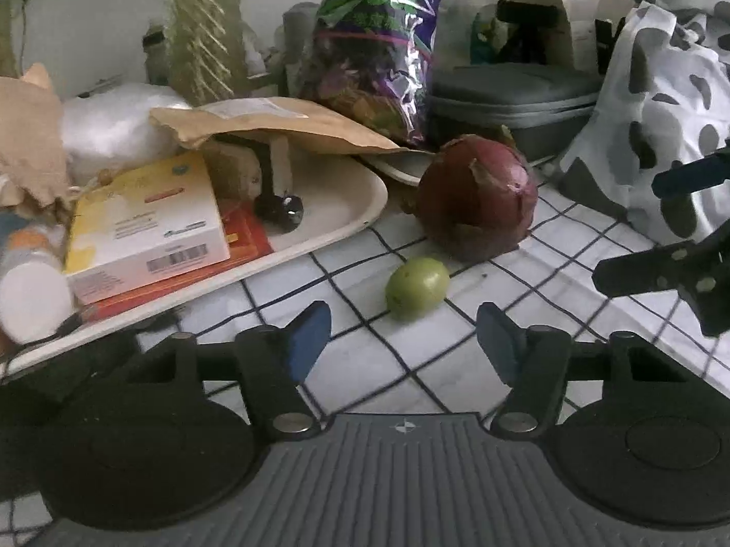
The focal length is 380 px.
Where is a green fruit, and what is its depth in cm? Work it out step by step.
Pixel: (417, 287)
Edges: (389, 310), (444, 266)
Size in the image = √((444 − 389)² + (310 − 266)²) = 70 px
Physical size ≈ 3.7 cm
Distance from the camera = focal length × physical size ÷ size in the image = 380 × 3.7 ÷ 70 = 20.1 cm
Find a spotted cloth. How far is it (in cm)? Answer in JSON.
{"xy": [676, 90], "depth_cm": 29.7}
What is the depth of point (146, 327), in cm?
17.2
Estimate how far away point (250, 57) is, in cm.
56.2
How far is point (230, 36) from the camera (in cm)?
28.1
